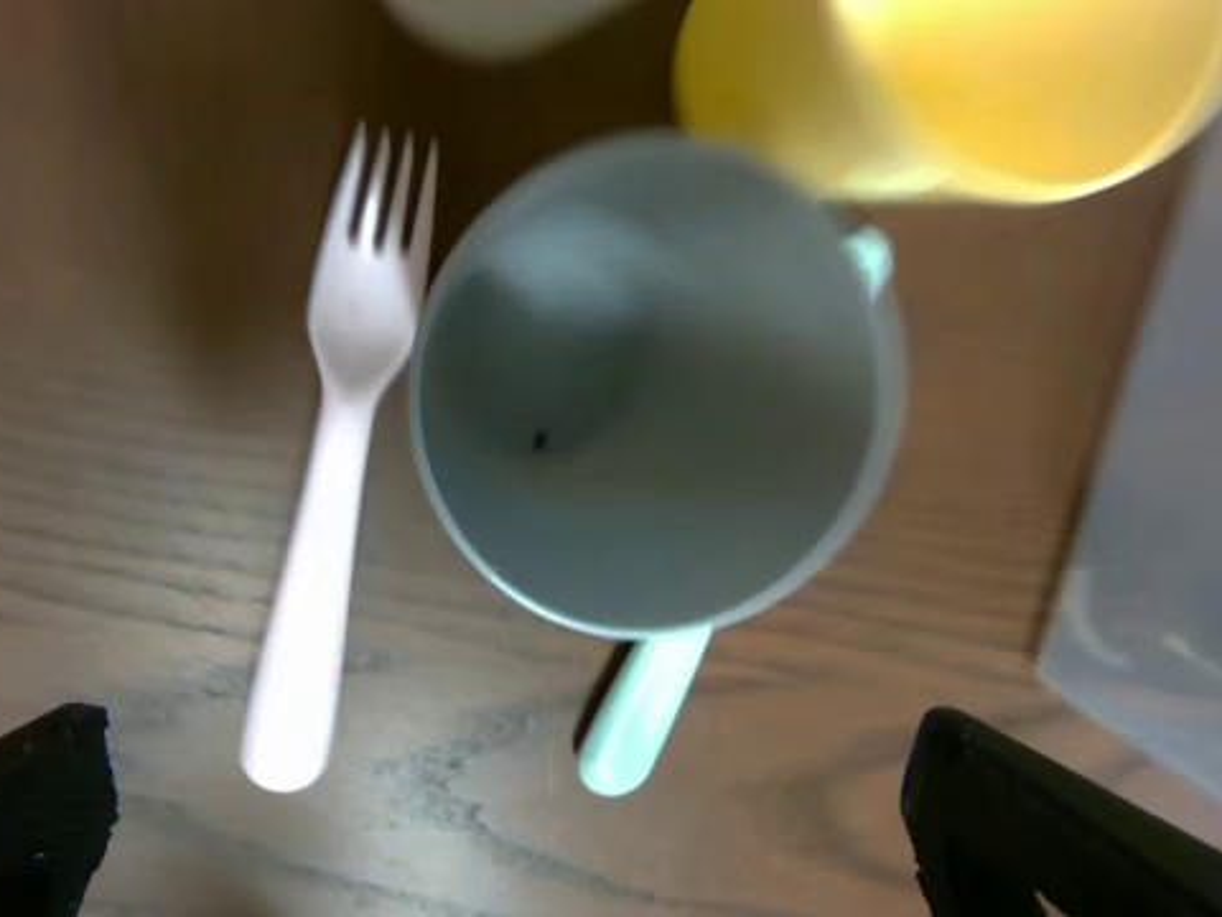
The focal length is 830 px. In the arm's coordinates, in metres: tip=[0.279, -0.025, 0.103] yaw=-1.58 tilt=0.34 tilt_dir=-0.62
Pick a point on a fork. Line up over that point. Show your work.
Fork: pixel (370, 268)
Going straight down, the gripper lands at: (401, 515)
Gap right in the picture ≈ -0.007 m
Gap up in the picture ≈ 0.060 m
Picture right, in the arm's axes = (cos(yaw), sin(yaw)) = (cos(-1.58), sin(-1.58)) = (-0.009, -1.000)
Picture up, in the arm's axes = (-sin(yaw), cos(yaw)) = (1.000, -0.009)
Move = gap right × picture right + gap up × picture up = -0.007 × (-0.009, -1.000) + 0.060 × (1.000, -0.009) = (0.060, 0.006) m
New position = tip + move = (0.279, -0.025) + (0.060, 0.006) = (0.339, -0.019) m
Distance to move = √(0.060² + 0.006²) = 0.060 m
Already lined up (within 0.02 m)? 0.060 ≥ 0.02, so no
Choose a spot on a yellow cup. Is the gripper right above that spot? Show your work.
Yellow cup: pixel (991, 100)
Going straight down, the gripper lands at: (401, 515)
Gap right in the picture ≈ 0.104 m
Gap up in the picture ≈ 0.090 m
Picture right, in the arm's axes = (cos(yaw), sin(yaw)) = (cos(-1.58), sin(-1.58)) = (-0.009, -1.000)
Picture up, in the arm's axes = (-sin(yaw), cos(yaw)) = (1.000, -0.009)
Move = gap right × picture right + gap up × picture up = 0.104 × (-0.009, -1.000) + 0.090 × (1.000, -0.009) = (0.089, -0.105) m
New position = tip + move = (0.279, -0.025) + (0.089, -0.105) = (0.368, -0.130) m
Distance to move = √(0.089² + (-0.105)²) = 0.138 m
Lined up (within 0.02 m)? 0.138 ≥ 0.02, so no
